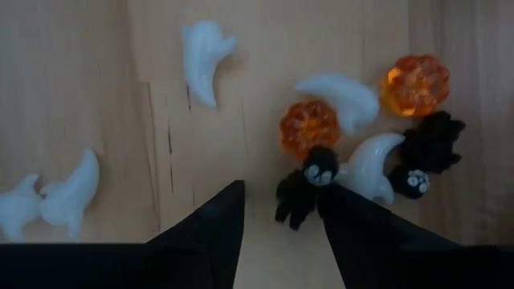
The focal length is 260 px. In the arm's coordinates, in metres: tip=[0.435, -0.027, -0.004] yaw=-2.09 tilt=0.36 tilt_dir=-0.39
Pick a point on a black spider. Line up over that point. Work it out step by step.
Black spider: pixel (307, 185)
Going straight down, the gripper lands at: (283, 189)
Error right in the picture: about 0.008 m
Error up in the picture: about 0.004 m
Picture right, in the arm's axes = (cos(yaw), sin(yaw)) = (cos(-2.09), sin(-2.09)) = (-0.496, -0.868)
Picture up, in the arm's axes = (-sin(yaw), cos(yaw)) = (0.868, -0.496)
Move = error right * picture right + error up * picture up = 0.008 * (-0.496, -0.868) + 0.004 * (0.868, -0.496) = (0.000, -0.009) m
New position = tip + move = (0.435, -0.027) + (0.000, -0.009) = (0.435, -0.036) m
Distance to move = sqrt(0.000^2 + (-0.009)^2) = 0.009 m
Lined up before the move (within 0.02 m)? 0.009 < 0.02, so yes
